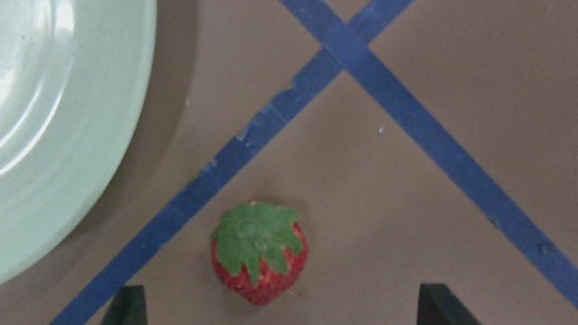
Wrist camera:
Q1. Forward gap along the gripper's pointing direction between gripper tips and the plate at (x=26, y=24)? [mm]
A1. 13 millimeters.

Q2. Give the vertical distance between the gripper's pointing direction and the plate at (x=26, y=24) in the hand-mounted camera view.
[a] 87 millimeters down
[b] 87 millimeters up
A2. [b] 87 millimeters up

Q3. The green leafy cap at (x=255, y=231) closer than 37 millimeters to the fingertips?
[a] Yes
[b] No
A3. [a] Yes

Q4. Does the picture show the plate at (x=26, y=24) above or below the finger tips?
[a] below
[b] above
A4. [b] above

